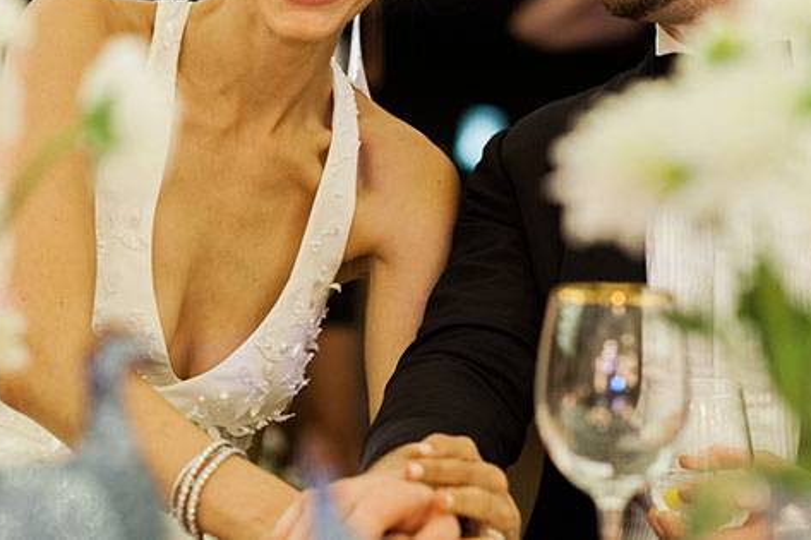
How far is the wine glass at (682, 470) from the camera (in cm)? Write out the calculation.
Edges: (738, 386), (738, 528)
Real size ≈ 8.6 cm
Apparent size = 528 - 386 = 142 px
Focal length ≈ 3840 px
Depth = focal length × real size / apparent size = 3840 × 8.6 / 142 = 232.6 cm
